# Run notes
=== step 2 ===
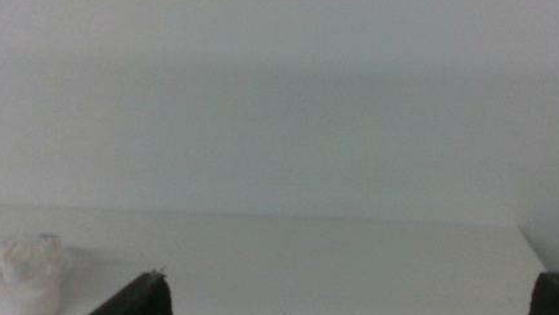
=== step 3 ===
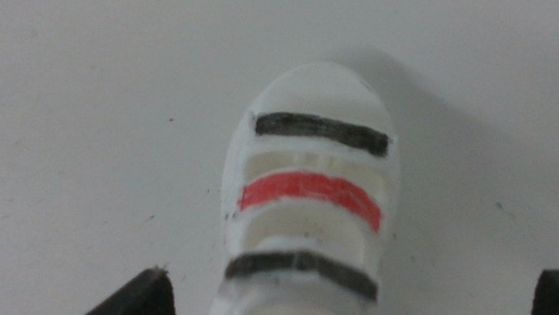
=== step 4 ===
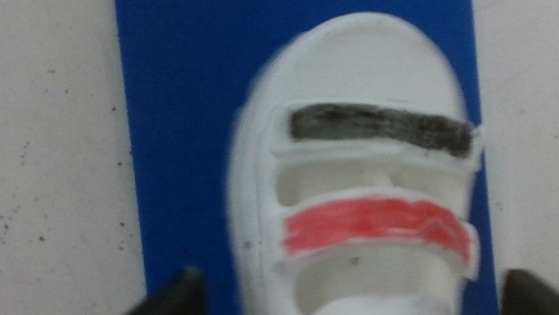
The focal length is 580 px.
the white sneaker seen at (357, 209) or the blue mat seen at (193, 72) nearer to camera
The white sneaker.

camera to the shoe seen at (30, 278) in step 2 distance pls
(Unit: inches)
18.6 inches.

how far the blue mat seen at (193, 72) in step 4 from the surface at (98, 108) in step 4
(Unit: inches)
0.9 inches.

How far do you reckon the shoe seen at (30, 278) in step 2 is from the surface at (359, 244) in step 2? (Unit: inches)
12.3 inches.

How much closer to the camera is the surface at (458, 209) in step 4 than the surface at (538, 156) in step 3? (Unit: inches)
3.9 inches.

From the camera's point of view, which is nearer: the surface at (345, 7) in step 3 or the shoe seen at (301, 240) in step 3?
The shoe seen at (301, 240) in step 3.

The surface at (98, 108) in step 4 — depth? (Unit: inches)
5.6 inches.

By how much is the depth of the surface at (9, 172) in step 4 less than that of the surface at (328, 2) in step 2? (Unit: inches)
17.6 inches.

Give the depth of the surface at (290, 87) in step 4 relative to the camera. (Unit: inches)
4.1 inches.

